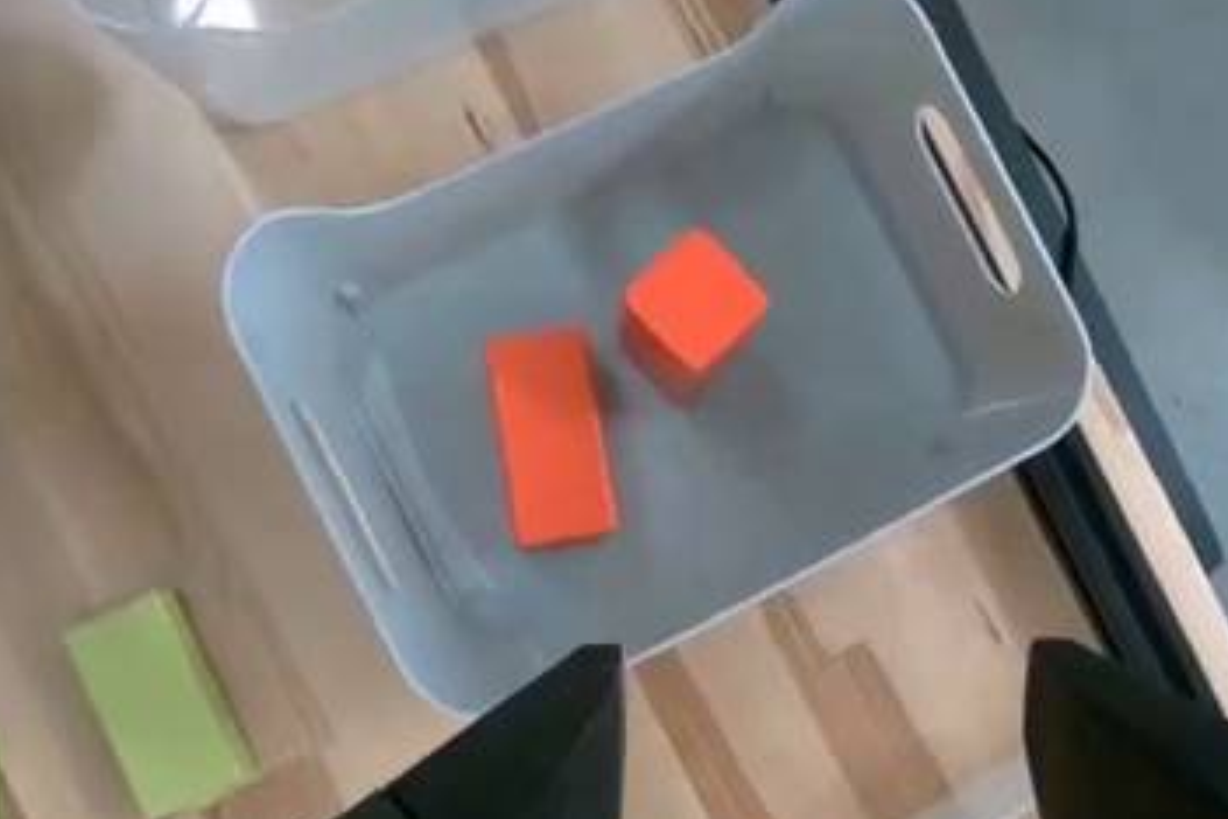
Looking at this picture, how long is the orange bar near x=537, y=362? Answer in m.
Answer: 0.063
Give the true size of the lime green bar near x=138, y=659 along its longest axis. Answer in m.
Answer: 0.062
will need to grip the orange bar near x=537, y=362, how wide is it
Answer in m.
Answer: 0.029
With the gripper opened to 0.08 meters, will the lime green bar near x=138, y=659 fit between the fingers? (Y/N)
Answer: Y
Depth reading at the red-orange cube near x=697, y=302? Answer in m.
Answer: 0.311
